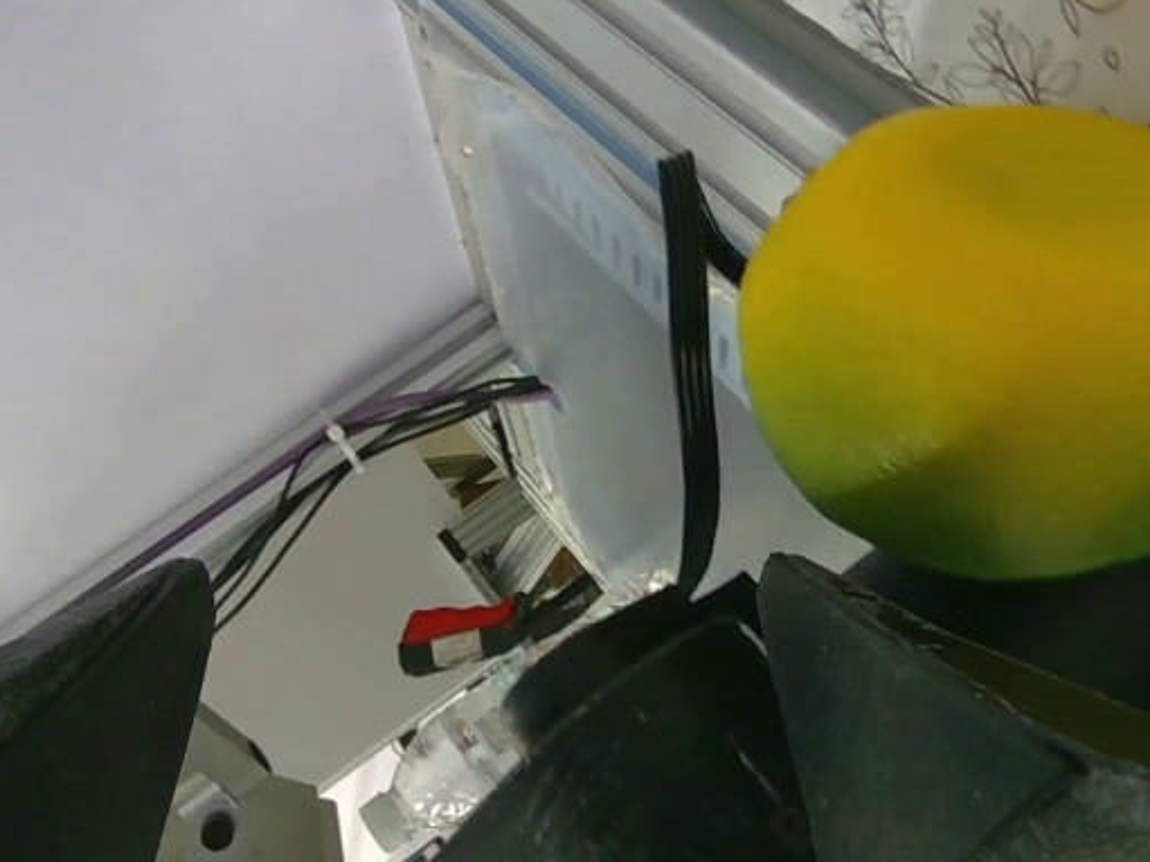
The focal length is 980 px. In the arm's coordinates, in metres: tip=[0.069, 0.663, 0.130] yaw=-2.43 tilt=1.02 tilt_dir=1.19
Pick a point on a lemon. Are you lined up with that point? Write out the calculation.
Lemon: at (1034, 291)
Spot straight below the gripper: (1050, 188)
Offset right in the picture: about 0.014 m
Offset up in the picture: about 0.030 m, ignoring height (the point only appears below the landing spot because of the viewpoint)
Picture right, in the arm's axes = (cos(yaw), sin(yaw)) = (cos(-2.43), sin(-2.43)) = (-0.757, -0.653)
Picture up, in the arm's axes = (-sin(yaw), cos(yaw)) = (0.653, -0.757)
Move = offset right * picture right + offset up * picture up = 0.014 * (-0.757, -0.653) + 0.030 * (0.653, -0.757) = (0.009, -0.032) m
New position = tip + move = (0.069, 0.663) + (0.009, -0.032) = (0.078, 0.631) m
Distance to move = sqrt(0.009^2 + (-0.032)^2) = 0.033 m
Lined up (within 0.02 m)? 0.033 >= 0.02, so no
